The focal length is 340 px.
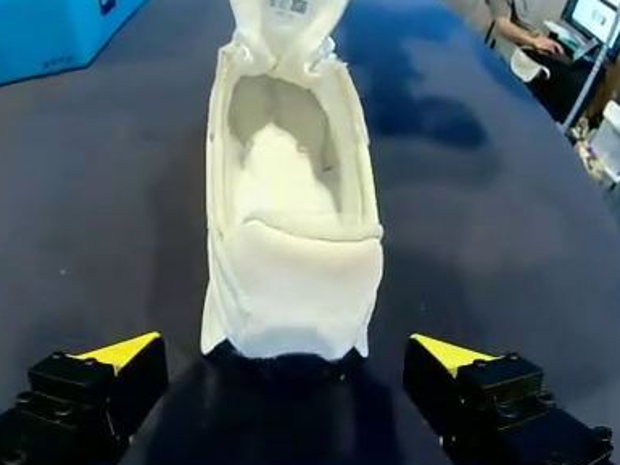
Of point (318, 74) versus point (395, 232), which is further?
point (395, 232)

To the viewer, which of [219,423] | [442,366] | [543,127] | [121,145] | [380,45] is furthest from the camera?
[380,45]

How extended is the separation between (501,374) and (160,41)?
49.8 centimetres

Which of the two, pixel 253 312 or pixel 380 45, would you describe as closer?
pixel 253 312

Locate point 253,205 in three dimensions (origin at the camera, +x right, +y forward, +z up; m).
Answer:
(-0.034, 0.203, 0.016)

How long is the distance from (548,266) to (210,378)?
26.9cm

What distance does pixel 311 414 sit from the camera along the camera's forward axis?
16.6cm

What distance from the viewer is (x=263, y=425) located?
0.16 meters

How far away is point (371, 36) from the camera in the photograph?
0.43m

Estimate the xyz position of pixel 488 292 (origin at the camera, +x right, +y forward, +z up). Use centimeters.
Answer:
(12.8, 21.8, -4.4)

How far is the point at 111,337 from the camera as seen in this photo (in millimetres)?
173

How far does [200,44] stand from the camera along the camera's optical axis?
377 millimetres

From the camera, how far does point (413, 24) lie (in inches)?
19.36

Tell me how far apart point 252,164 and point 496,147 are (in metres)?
0.26

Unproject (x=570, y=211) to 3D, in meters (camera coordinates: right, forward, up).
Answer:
(0.272, 0.277, 0.016)

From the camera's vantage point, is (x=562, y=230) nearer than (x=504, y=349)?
No

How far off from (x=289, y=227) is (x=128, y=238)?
0.17 meters

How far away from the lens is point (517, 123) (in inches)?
13.84

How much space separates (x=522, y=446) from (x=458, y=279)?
0.19 meters

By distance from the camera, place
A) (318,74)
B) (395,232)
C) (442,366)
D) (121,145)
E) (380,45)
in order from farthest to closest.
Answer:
(380,45), (121,145), (395,232), (318,74), (442,366)

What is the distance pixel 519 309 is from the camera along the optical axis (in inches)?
8.36

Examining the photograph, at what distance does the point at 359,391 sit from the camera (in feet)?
0.58

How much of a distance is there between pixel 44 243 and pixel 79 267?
44 mm
